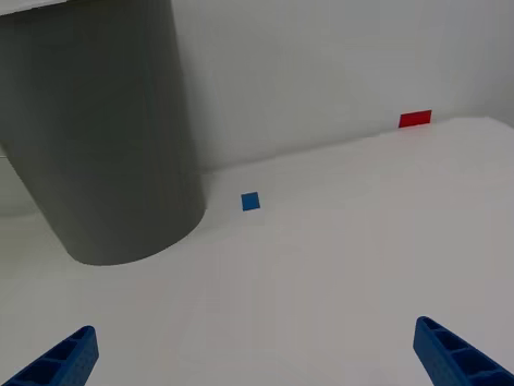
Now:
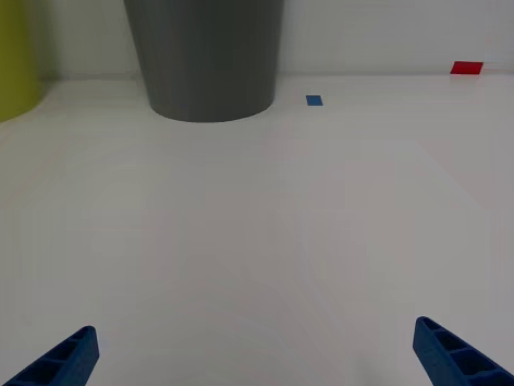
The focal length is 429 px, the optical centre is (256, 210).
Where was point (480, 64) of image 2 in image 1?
[429, 112]
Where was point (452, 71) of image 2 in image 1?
[400, 125]
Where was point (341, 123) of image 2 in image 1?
[282, 230]
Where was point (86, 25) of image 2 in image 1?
out of view
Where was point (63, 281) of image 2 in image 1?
out of view
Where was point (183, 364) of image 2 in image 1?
out of view
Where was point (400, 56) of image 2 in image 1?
[340, 121]
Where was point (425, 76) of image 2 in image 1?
[372, 138]
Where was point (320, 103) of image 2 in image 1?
[257, 203]
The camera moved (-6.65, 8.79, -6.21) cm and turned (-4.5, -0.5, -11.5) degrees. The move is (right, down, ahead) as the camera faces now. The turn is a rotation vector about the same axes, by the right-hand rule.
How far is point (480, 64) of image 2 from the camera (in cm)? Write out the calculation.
Same point in image 1: (429, 112)
Lens distortion: small
Without the rotation = (429, 112) rotated by (4.5, 0.5, 11.5) degrees = (456, 114)
Disparity in y = 114 - 64 = 50 px
Pixels from centre = 114 - 210 = -96 px
Depth = (focal length * move down - pixels from centre * move ahead) / disparity = (429 * 8.79 - (-96) * (-6.21)) / 50 = (3770.91 - 596.16) / 50 = 3174.75 / 50 = 63.5 cm
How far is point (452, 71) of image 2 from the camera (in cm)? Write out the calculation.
Same point in image 1: (400, 125)
Lens distortion: small
Without the rotation = (400, 125) rotated by (4.5, 0.5, 11.5) degrees = (424, 121)
Disparity in y = 121 - 71 = 50 px
Pixels from centre = 121 - 210 = -89 px
Depth = (focal length * move down - pixels from centre * move ahead) / disparity = (429 * 8.79 - (-89) * (-6.21)) / 50 = (3770.91 - 552.69) / 50 = 3218.22 / 50 = 64.4 cm
